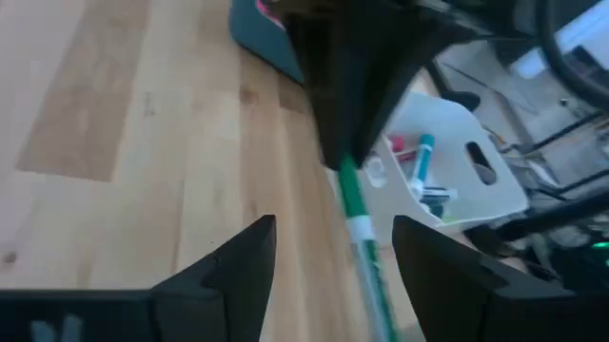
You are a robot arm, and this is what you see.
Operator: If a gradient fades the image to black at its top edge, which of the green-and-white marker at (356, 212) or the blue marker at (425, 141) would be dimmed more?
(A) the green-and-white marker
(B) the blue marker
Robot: (B)
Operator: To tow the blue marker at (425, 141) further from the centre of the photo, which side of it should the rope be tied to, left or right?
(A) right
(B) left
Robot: (A)
